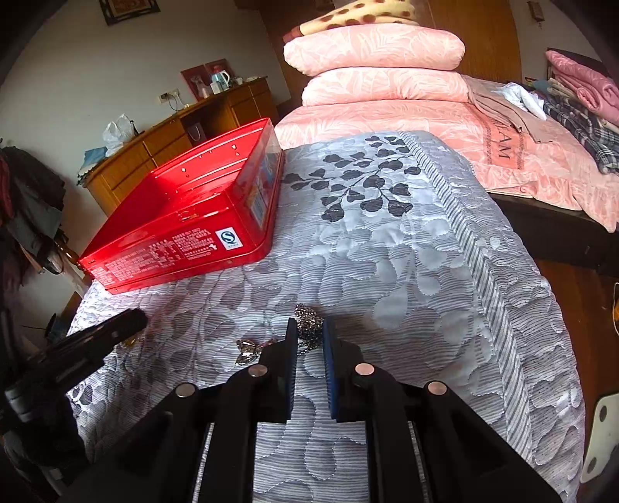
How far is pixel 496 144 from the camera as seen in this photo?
0.441 m

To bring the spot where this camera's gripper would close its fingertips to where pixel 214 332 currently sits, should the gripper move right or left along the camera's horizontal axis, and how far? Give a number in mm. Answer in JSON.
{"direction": "left", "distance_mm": 70}

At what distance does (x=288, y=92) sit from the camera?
10.680 ft

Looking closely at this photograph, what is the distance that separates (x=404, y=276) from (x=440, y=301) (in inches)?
1.18

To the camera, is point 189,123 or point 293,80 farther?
point 293,80

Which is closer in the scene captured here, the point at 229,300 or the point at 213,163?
the point at 229,300

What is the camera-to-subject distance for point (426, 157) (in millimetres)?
238

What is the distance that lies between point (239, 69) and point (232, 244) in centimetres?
340.8

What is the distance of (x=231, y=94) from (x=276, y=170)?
2.274 metres

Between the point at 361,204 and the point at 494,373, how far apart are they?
0.173m

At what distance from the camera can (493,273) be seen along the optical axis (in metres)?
0.123

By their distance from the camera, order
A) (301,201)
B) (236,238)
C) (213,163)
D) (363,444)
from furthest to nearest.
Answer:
(213,163) → (301,201) → (236,238) → (363,444)

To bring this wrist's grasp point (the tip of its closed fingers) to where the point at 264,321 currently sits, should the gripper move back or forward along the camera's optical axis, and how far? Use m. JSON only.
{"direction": "forward", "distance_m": 0.024}

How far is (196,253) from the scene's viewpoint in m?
0.183

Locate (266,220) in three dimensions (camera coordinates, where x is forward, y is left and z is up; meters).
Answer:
(0.200, 0.037, 0.037)

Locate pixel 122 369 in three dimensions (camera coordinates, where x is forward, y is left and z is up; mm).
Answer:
(151, 171, -96)

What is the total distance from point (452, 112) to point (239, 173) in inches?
27.98

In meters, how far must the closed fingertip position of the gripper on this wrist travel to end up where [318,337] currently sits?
0.006

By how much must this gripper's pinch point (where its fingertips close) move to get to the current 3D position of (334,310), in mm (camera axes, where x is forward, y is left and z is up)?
(15, -14, 8)

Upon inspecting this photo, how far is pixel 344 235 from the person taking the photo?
18.7 centimetres

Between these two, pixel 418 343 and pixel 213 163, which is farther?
pixel 213 163

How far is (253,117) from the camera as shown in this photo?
7.001 feet

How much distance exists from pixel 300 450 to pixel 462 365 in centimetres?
9.4

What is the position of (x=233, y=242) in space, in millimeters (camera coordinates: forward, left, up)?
(177, 58, 16)

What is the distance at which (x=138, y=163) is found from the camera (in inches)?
46.53

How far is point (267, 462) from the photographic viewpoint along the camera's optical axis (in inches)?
3.54

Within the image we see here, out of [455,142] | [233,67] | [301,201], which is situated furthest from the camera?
[233,67]
